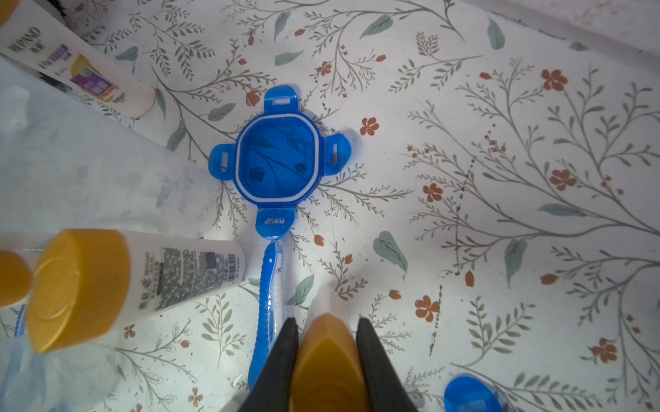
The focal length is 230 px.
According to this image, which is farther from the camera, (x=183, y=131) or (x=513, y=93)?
(x=183, y=131)

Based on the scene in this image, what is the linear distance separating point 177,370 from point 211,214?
0.124 metres

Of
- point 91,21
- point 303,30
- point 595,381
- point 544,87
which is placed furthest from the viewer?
point 91,21

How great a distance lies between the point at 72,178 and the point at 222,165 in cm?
11.7

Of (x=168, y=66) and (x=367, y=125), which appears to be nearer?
(x=367, y=125)

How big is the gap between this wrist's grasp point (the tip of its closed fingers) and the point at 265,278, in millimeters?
97

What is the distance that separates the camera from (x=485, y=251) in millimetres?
170

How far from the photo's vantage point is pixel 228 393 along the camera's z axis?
182 millimetres

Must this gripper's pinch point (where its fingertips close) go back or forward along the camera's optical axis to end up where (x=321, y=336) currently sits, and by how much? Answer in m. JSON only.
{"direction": "back", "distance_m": 0.022}

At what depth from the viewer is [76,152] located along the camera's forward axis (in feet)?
0.340

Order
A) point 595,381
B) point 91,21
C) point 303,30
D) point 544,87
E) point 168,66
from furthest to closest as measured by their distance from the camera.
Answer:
point 91,21, point 168,66, point 303,30, point 544,87, point 595,381

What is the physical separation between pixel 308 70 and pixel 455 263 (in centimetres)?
20.4

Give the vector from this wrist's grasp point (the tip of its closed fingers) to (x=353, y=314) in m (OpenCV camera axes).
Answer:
(0.020, 0.030, 0.082)

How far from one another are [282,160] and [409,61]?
0.140 m

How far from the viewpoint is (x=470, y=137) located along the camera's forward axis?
186 millimetres

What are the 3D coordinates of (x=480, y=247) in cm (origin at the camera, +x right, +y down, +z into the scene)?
(11.4, 3.2, 17.1)

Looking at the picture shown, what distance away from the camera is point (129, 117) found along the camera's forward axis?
249mm

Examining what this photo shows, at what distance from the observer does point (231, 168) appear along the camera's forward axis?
0.696 feet

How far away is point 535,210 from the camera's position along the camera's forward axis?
0.554 ft

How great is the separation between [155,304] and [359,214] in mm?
140

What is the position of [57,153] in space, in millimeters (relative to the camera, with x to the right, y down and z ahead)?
(-114, -19, 97)

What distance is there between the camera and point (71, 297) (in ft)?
0.275

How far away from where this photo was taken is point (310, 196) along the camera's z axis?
0.200 metres

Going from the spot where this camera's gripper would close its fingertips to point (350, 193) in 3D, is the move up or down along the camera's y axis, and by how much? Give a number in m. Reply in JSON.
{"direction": "up", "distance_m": 0.058}

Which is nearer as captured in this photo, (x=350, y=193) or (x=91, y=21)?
(x=350, y=193)

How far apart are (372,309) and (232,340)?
117 millimetres

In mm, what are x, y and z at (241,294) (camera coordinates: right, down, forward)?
(-73, 73, 195)
